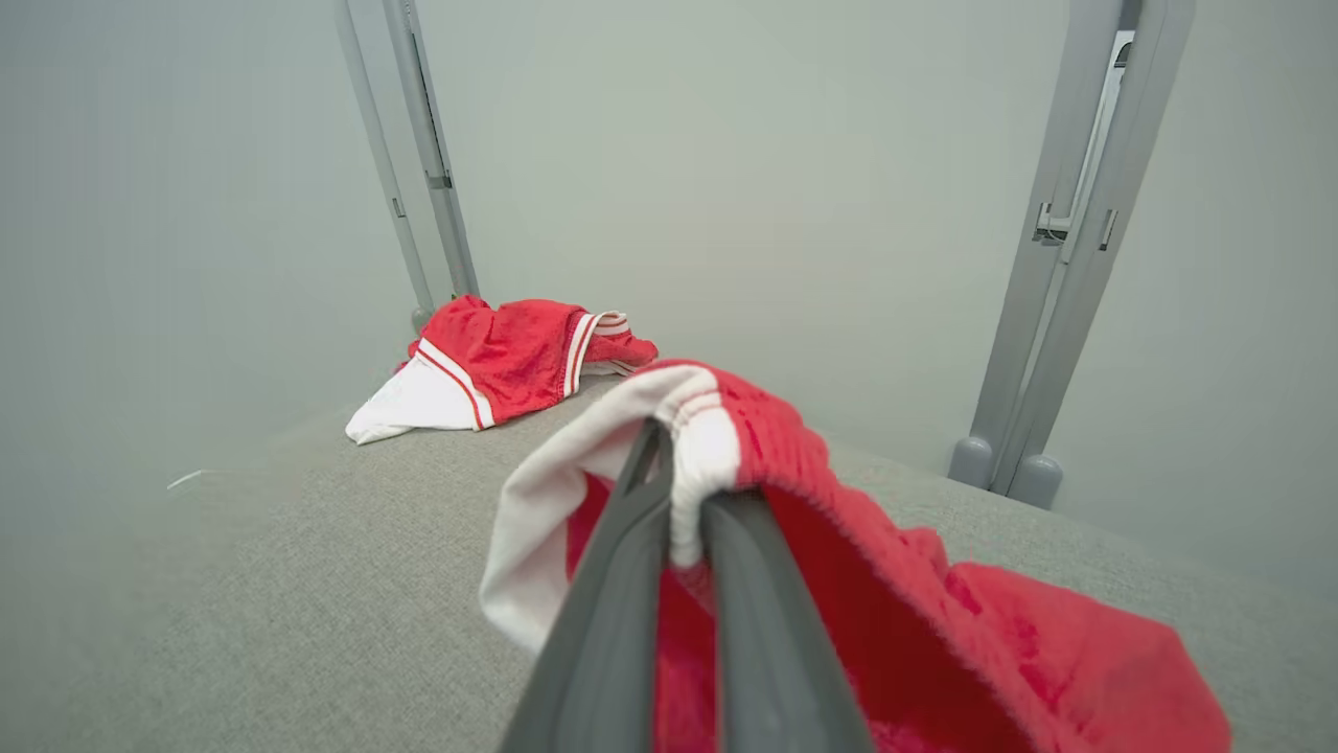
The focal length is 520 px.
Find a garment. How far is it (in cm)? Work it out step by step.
Pixel: (499, 362)
Opposite edges: (371, 397), (621, 312)
Span in the image = sqrt((621 - 371)^2 + (397 - 312)^2) = 264 px
Physical span: about 24.9 cm
Depth = focal length * physical span / span in the image = 520 * 24.9 / 264 = 49.0 cm
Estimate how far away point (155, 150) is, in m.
0.681
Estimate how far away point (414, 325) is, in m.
1.053
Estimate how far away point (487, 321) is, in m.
0.472
